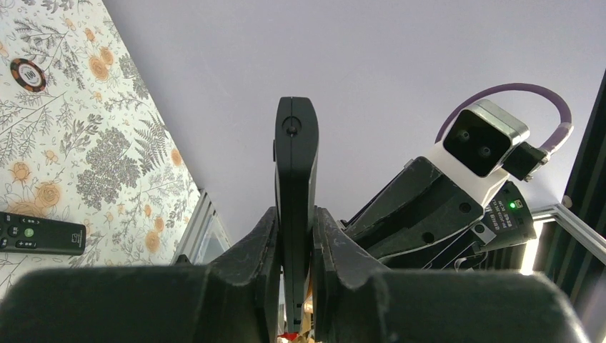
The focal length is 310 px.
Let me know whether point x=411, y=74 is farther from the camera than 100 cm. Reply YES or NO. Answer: NO
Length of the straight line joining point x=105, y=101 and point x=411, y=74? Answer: 58.3 cm
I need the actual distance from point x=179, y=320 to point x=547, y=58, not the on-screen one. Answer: 83.3 cm
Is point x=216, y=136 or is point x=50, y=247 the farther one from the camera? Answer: Point x=216, y=136
